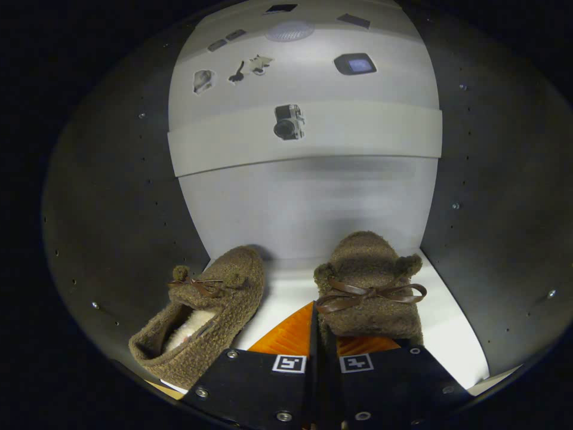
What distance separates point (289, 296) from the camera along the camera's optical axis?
0.687ft

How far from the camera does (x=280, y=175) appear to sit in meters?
0.215

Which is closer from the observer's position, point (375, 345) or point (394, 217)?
point (375, 345)

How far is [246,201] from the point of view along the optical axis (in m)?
0.236

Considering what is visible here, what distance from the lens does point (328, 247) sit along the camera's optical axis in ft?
0.839

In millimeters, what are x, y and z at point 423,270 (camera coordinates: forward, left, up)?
(202, -178, -85)

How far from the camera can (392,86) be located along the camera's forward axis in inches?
5.72

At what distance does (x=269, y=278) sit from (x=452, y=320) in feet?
0.767

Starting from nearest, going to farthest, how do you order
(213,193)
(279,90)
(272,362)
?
(272,362) < (279,90) < (213,193)

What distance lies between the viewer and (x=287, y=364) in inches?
2.30

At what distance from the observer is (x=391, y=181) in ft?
0.649

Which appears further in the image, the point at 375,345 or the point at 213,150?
the point at 213,150

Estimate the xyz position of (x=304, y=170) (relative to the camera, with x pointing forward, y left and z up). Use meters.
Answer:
(0.208, -0.018, 0.056)

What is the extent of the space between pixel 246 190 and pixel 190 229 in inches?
4.34

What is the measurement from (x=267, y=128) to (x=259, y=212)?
4.53 inches

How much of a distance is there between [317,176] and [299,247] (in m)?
0.113

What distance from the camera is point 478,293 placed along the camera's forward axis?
10.3cm

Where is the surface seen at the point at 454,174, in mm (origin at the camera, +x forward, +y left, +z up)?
(149, -178, 55)

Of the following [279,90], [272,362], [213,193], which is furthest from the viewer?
[213,193]

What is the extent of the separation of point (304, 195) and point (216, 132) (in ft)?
0.444

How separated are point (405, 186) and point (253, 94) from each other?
21.4 cm

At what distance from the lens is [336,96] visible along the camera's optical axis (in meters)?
0.165

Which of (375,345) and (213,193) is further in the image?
(213,193)
